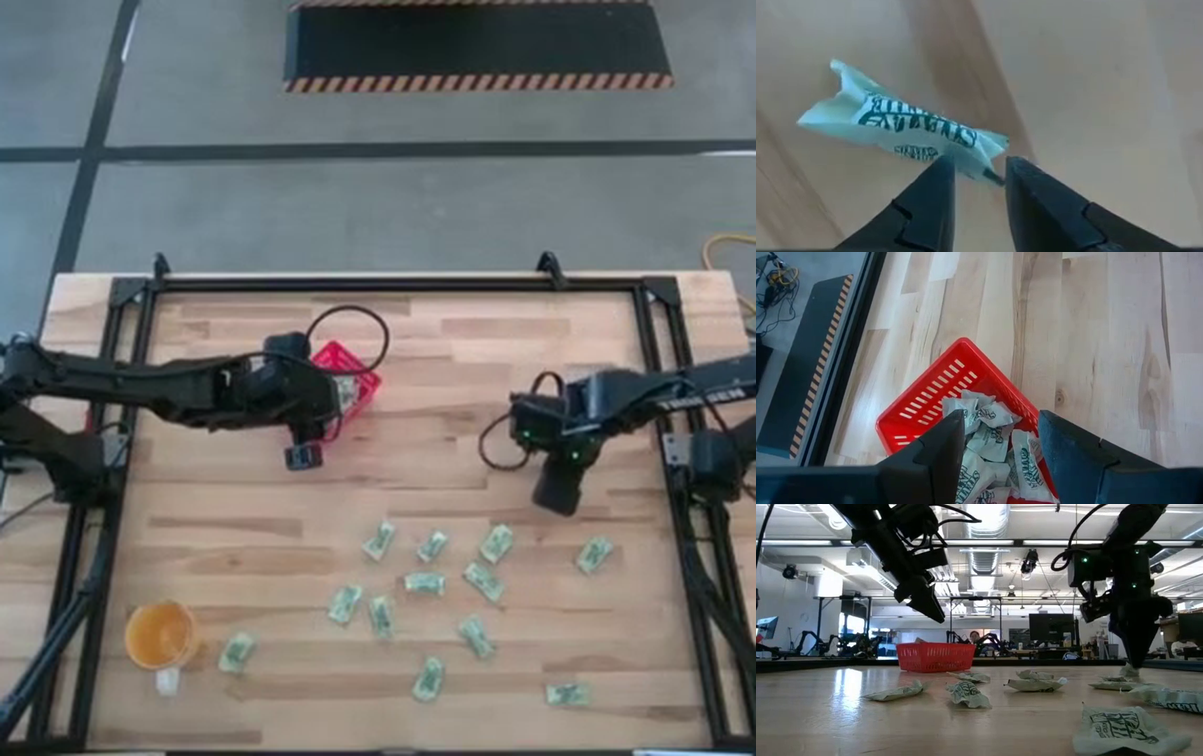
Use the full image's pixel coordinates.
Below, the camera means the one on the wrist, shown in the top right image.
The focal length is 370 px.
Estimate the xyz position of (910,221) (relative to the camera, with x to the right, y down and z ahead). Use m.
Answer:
(-0.013, 0.017, 0.068)

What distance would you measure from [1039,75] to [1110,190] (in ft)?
0.15

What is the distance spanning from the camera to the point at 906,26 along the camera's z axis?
0.10 meters

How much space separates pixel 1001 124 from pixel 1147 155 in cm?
4.7

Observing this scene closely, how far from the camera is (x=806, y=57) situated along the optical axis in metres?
0.11

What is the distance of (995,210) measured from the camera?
12.6 centimetres

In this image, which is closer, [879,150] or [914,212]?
[914,212]

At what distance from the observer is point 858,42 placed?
4.13 inches

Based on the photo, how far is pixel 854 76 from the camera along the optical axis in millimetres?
108

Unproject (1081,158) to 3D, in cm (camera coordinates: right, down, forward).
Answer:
(3.2, 1.0, 12.1)

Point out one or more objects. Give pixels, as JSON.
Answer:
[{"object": "packet", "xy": [900, 126]}]

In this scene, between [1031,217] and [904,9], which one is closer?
[1031,217]

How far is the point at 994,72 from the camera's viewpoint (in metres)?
0.11

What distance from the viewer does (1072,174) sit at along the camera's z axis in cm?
12.3

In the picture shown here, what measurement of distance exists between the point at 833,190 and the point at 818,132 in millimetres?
21

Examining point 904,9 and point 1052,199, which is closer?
point 1052,199

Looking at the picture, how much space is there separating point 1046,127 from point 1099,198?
0.102ft

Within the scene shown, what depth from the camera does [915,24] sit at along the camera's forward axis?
4.10 inches
